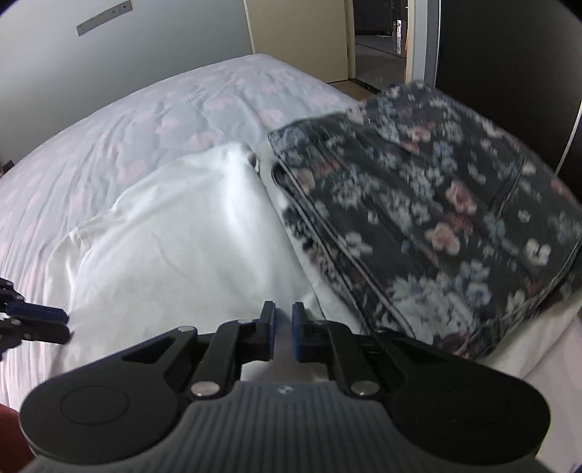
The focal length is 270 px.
(1) Taking 200 cm as the threshold, is the doorway seen at 378,44 beyond it from the camera? Return a boolean.
Solution: true
(2) Does the folded dark floral garment seen at 418,204 or the point at 491,94 sit farther from the camera?
Solution: the point at 491,94
(3) Which is nearer in depth, the point at 332,74 or the point at 91,214?
Solution: the point at 91,214
(4) Tell me which of the point at 348,178 and the point at 175,66 sits nearer to the lens.
Solution: the point at 348,178
(5) Depth-wise, the point at 362,225 or the point at 394,48: which comes first?
Solution: the point at 362,225
(6) Kindly provide the distance between the folded dark floral garment seen at 418,204 and the point at 362,225. (in centimetres)
Solution: ~3.6 cm
(7) Give an estimate of the distance between the doorway seen at 378,44 and the point at 91,214. (in centimetres)
Solution: ~331.4 cm
